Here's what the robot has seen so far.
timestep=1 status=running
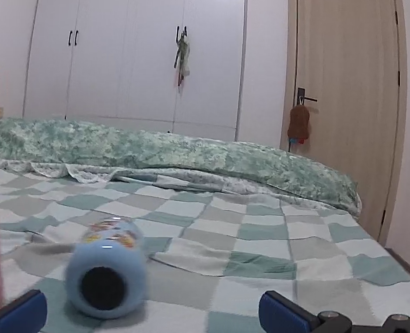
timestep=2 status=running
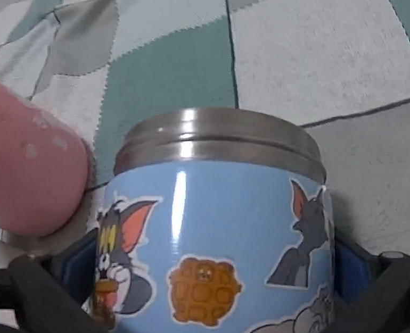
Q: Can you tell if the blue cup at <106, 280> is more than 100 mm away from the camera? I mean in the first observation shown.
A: yes
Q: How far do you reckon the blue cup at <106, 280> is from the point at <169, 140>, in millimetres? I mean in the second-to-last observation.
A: 913
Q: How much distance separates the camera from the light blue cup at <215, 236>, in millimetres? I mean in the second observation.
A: 94
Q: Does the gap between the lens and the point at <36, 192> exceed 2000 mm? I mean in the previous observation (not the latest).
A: no
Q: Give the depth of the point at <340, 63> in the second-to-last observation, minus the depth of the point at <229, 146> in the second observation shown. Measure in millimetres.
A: 2083
